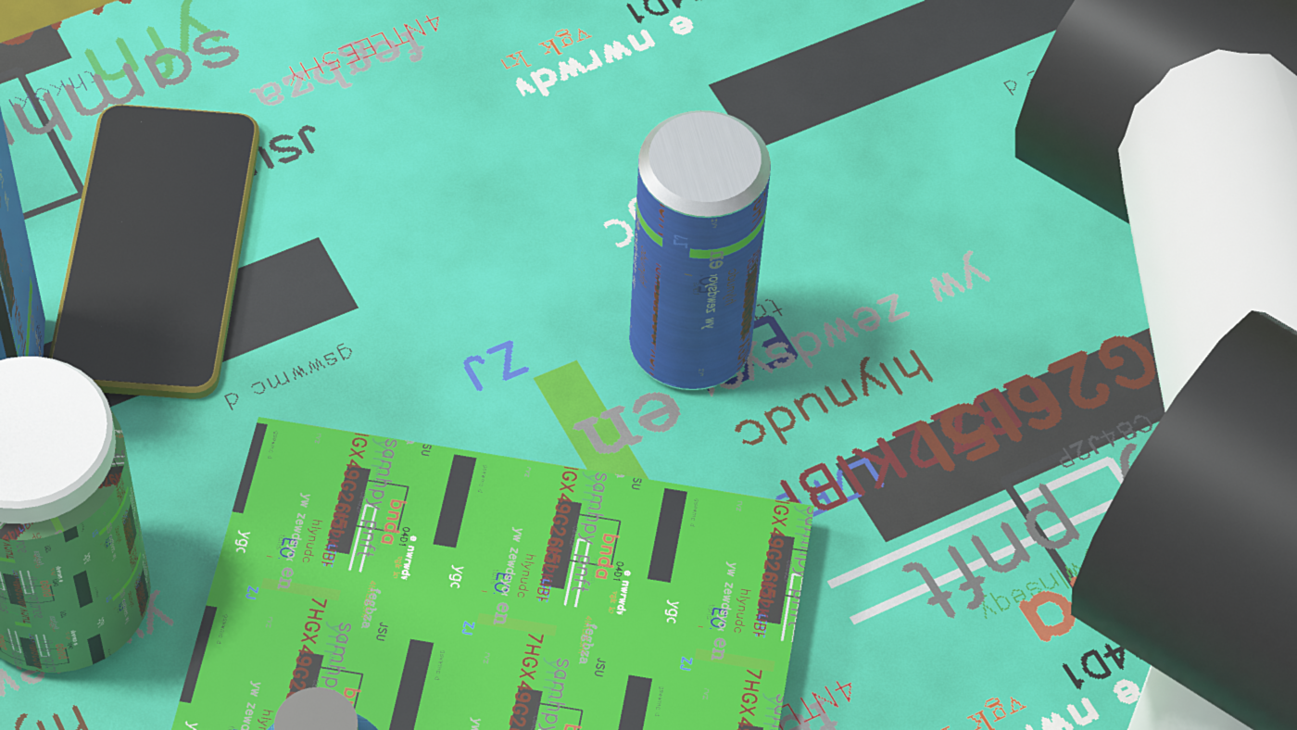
The distance between the camera and the can seen at (698, 248) comes out to 1.31 m.
By my estimate, the spot at pixel (976, 295) is 1.43 m from the camera.
The camera depth at the phone seen at (157, 250) is 1.42 m.
The range from the camera to the spot at pixel (661, 602) is 1.32 m.
Going straight from the phone seen at (157, 250) to the spot at pixel (661, 602) covers 0.28 m.
The picture puts the spot at pixel (713, 77) at a depth of 1.50 m.
